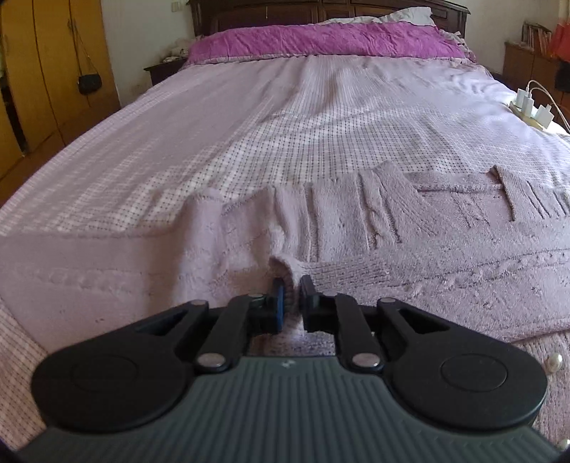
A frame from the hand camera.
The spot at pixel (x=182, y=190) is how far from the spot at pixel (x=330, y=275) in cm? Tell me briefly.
About 17.6 centimetres apart.
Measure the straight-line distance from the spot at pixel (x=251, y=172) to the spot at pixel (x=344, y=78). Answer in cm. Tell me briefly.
Roughly 52.8 centimetres in a straight line.
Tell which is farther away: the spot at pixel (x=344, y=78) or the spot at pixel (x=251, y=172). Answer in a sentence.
The spot at pixel (x=344, y=78) is the more distant one.
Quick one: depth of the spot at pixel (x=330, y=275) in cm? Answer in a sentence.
It's roughly 16.9 centimetres from the lens.
